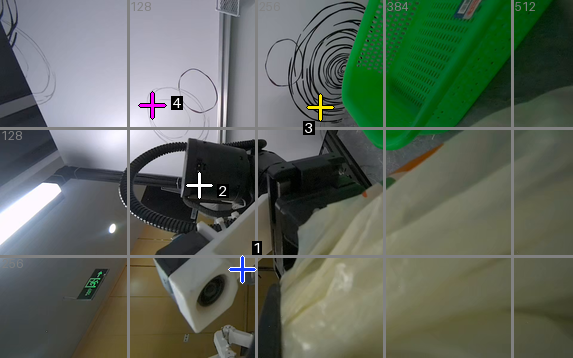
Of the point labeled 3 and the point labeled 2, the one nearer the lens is the point labeled 2.
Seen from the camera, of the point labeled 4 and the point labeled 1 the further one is the point labeled 4.
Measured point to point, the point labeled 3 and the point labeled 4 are 55.3 centimeters apart.
